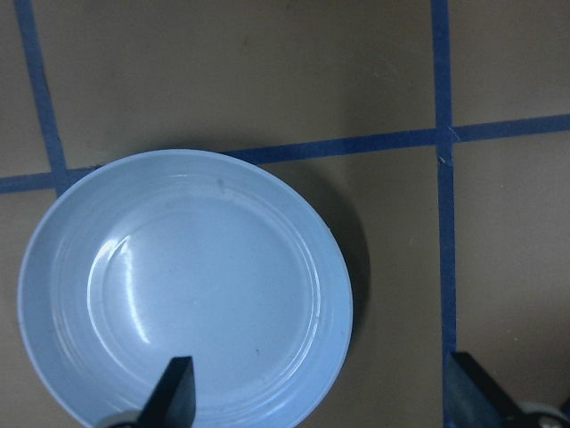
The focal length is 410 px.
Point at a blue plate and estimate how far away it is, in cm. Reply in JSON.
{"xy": [176, 251], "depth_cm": 26.2}
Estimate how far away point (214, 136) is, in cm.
25.2
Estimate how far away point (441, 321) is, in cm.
27.7
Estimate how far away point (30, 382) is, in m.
0.283
